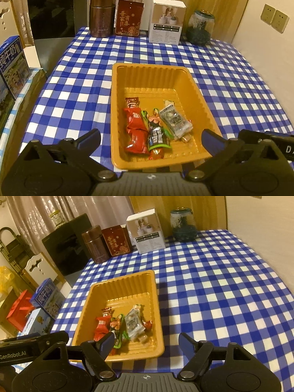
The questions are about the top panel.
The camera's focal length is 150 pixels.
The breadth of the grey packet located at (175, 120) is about 1.7 in.
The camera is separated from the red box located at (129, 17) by 23.1 in.
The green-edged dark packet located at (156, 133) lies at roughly 12.1 in from the camera.
